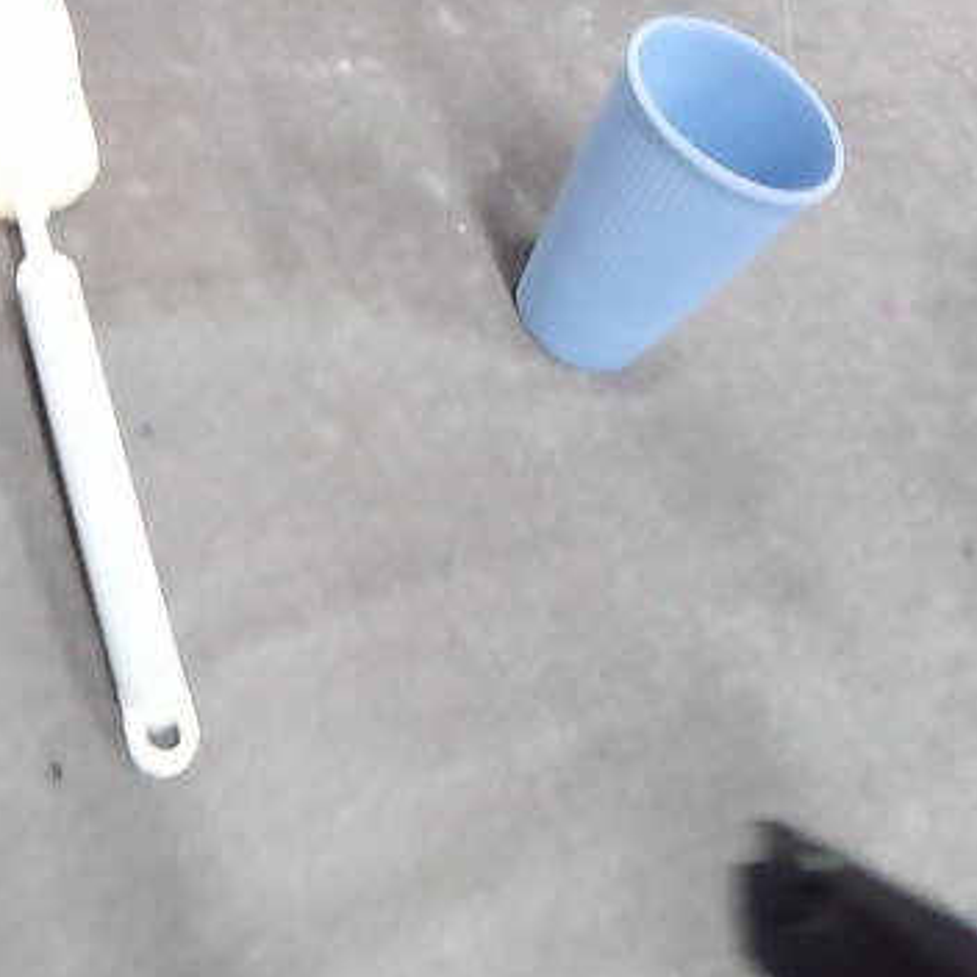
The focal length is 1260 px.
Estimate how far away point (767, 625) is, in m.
0.465
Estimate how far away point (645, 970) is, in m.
0.380
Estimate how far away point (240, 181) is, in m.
0.474
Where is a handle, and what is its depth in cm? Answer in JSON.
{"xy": [59, 326], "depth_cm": 38.8}
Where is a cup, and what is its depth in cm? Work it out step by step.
Pixel: (656, 151)
Endpoints: (576, 161), (759, 248)
Size in the image = sqrt((759 - 576)^2 + (248 - 161)^2) = 203 px
Physical size ≈ 7.0 cm
Distance from the camera = focal length * physical size / size in the image = 1260 * 7.0 / 203 = 43.4 cm
